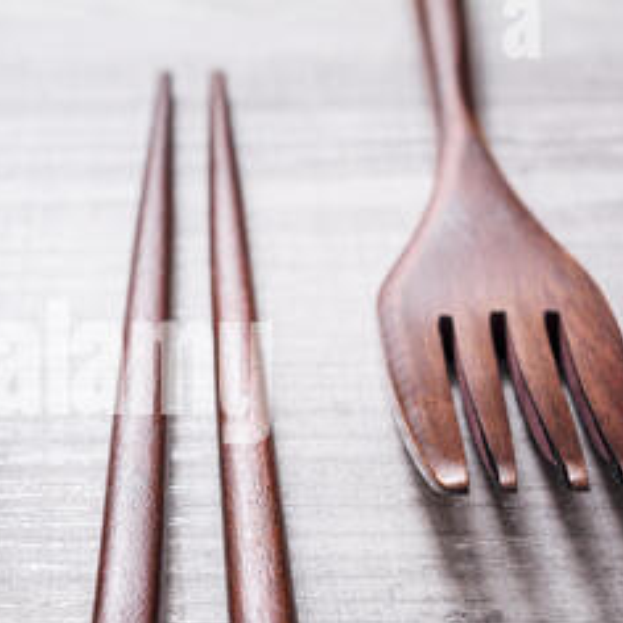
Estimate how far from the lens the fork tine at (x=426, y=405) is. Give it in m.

About 0.152 metres.

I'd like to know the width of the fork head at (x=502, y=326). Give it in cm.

About 2.8 centimetres.

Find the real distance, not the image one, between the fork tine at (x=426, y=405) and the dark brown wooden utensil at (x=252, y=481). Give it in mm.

About 23 millimetres.

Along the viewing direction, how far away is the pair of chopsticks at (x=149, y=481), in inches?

About 5.8 inches.

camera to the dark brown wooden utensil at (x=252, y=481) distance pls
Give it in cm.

About 14.9 centimetres.

